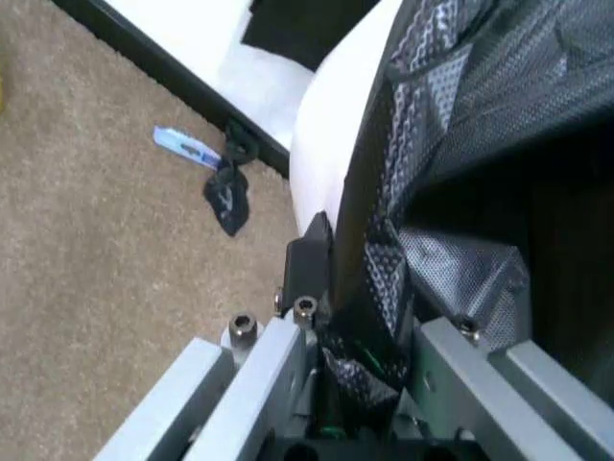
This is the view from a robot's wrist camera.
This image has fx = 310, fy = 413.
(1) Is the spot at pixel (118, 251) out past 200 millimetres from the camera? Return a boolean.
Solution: true
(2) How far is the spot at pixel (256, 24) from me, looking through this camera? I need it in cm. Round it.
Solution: 30 centimetres
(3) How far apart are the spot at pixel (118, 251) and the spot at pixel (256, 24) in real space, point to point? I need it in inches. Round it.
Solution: 11 inches
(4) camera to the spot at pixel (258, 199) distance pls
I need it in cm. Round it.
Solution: 56 centimetres
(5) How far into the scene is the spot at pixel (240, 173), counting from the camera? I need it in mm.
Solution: 536 millimetres
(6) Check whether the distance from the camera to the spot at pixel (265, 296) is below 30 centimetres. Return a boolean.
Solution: false
